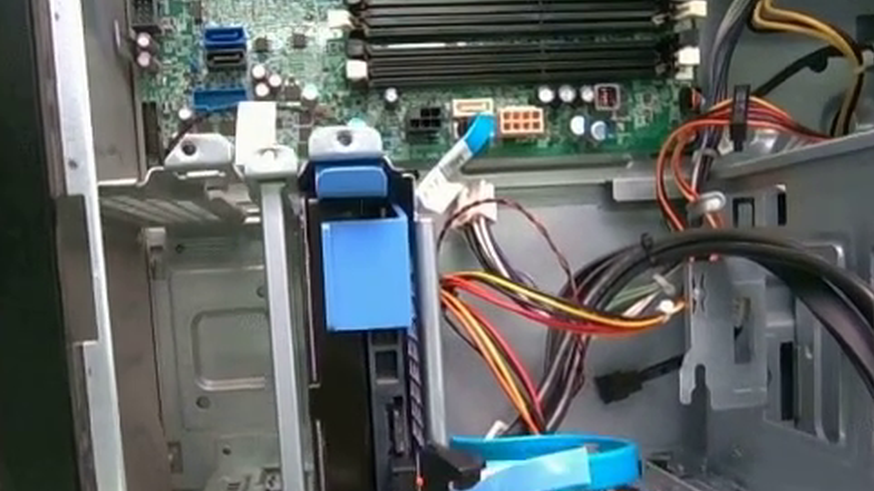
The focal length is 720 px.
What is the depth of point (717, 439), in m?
0.330
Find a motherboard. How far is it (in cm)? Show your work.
Pixel: (410, 8)
Opposite edges: (131, 23), (682, 23)
Span in the image = 682 - 131 = 551 px
Actual span ≈ 23.1 cm
Depth = focal length · actual span / span in the image = 720 · 23.1 / 551 = 30.2 cm
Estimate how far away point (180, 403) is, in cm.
32.3
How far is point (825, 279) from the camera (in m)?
0.236
